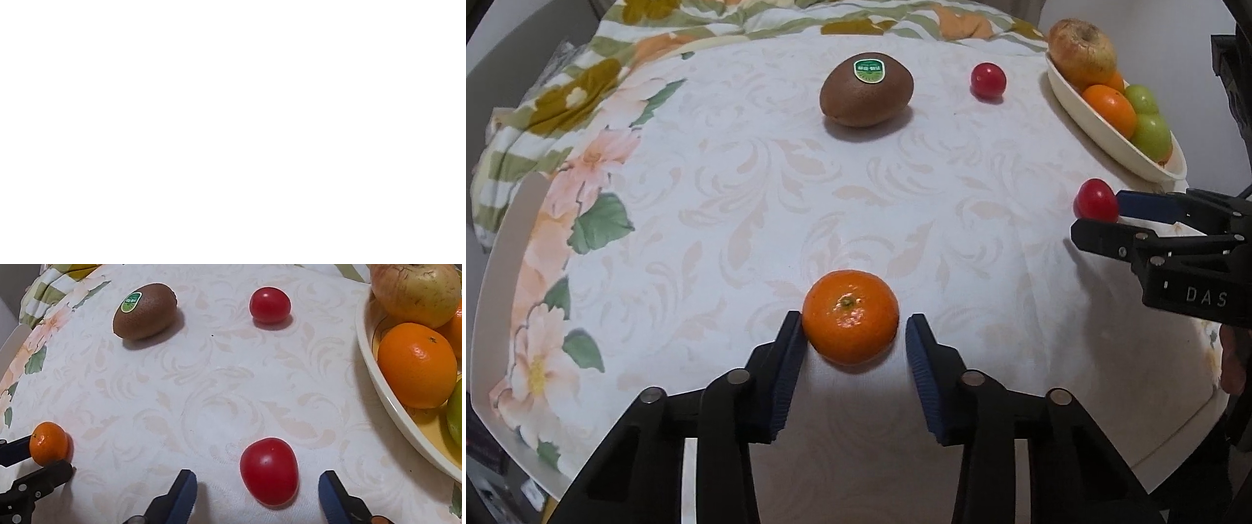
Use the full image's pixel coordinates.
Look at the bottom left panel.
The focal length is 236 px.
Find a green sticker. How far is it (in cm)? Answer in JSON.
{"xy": [131, 302], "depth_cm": 15.8}
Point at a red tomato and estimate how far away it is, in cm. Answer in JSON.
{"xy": [269, 476], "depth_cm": 11.0}
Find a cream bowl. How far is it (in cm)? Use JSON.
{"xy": [390, 400], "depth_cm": 10.9}
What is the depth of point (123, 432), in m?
0.150
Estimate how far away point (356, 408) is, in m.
0.147
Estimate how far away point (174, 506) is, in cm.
8.5
